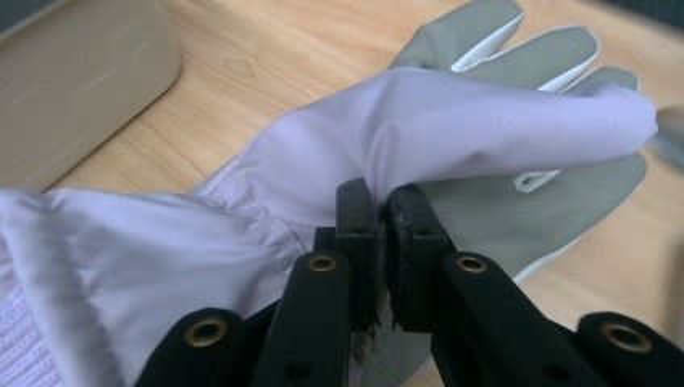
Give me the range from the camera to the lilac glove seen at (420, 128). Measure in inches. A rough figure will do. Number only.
4
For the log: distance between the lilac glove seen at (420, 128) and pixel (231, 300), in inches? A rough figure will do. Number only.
3
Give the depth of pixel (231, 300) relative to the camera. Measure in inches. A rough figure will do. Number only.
5
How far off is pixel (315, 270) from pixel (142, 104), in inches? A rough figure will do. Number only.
7
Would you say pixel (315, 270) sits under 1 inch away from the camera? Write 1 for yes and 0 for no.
0
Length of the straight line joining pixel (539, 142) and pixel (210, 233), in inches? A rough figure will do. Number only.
5
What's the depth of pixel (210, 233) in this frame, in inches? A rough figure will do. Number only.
6
